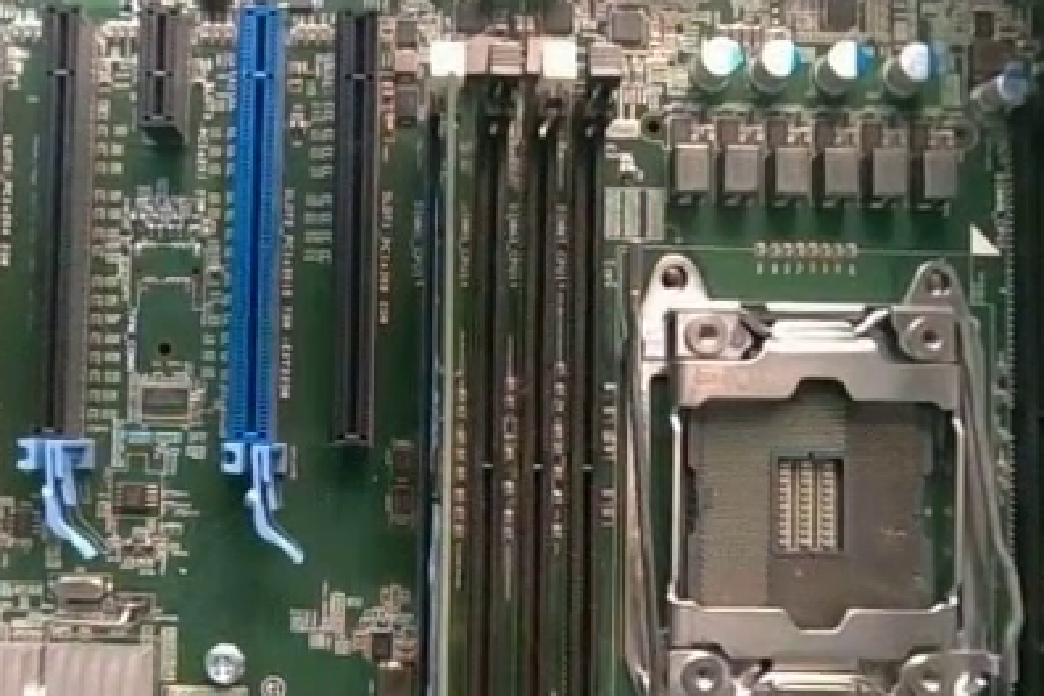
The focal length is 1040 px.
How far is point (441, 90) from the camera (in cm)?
20.9
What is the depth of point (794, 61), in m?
0.22
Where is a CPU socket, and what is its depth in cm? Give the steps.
Pixel: (794, 499)
Edges: (626, 506), (966, 506)
Size in the image = 966 - 626 = 340 px
True size ~ 7.0 cm
Distance = focal length * true size / size in the image = 1040 * 7.0 / 340 = 21.4 cm
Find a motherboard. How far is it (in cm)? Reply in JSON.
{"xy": [473, 296], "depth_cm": 22.0}
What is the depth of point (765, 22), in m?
0.22
